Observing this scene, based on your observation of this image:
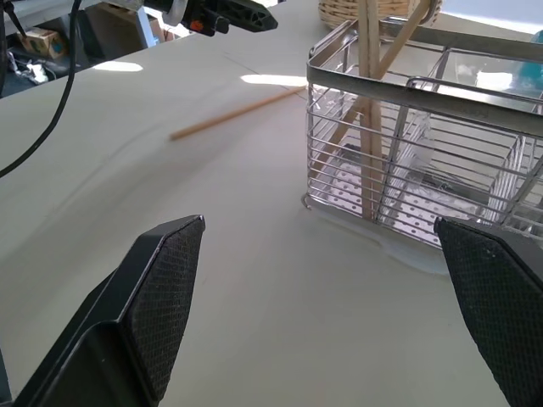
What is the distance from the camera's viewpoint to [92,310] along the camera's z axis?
0.058 metres

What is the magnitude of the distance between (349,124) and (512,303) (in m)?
0.187

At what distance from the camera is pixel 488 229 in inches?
3.24

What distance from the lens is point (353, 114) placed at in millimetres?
241

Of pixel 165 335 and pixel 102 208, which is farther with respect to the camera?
pixel 102 208

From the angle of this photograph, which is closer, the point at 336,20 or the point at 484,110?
the point at 484,110

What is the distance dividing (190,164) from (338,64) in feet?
0.650

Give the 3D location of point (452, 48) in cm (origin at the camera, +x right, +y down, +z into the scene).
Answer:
(12.3, -10.5, 22.3)

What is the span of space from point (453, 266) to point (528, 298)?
0.028m

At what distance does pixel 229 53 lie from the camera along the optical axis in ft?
1.888

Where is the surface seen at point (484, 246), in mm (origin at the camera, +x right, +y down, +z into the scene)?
(50, 10, 77)

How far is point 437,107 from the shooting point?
0.584 feet

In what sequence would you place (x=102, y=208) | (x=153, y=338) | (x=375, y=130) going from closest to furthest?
(x=153, y=338), (x=375, y=130), (x=102, y=208)

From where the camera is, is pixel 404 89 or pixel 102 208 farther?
pixel 102 208

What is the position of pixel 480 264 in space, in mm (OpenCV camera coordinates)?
(50, 14, 79)

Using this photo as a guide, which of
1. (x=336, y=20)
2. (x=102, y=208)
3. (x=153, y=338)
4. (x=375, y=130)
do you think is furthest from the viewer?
(x=336, y=20)

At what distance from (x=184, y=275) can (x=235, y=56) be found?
1.825 ft

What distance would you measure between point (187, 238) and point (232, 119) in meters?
0.361

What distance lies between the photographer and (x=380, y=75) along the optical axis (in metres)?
0.243

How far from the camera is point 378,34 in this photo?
0.233 metres

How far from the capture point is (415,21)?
224mm

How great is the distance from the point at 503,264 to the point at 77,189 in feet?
1.243

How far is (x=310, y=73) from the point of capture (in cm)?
20.7
